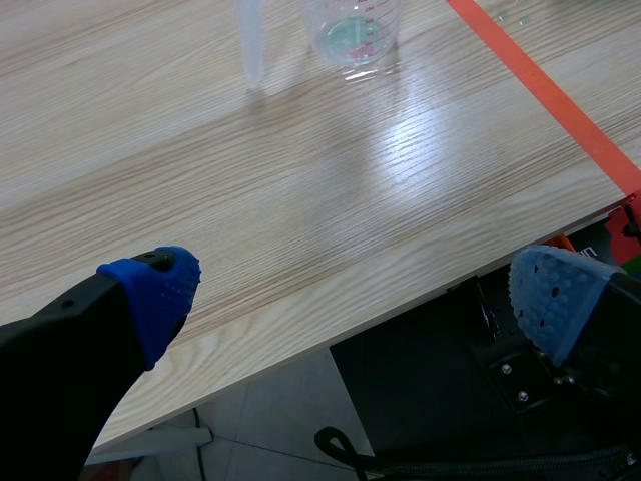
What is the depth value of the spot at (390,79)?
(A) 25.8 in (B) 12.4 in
(B) 12.4 in

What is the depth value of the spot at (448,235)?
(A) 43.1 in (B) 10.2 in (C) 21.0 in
(B) 10.2 in

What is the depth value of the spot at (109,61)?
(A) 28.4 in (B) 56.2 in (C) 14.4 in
(C) 14.4 in

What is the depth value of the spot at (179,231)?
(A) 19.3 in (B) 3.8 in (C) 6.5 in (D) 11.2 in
(D) 11.2 in

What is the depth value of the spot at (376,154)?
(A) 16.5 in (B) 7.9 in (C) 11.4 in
(C) 11.4 in

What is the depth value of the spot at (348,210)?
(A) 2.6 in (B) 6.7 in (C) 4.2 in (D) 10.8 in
(D) 10.8 in

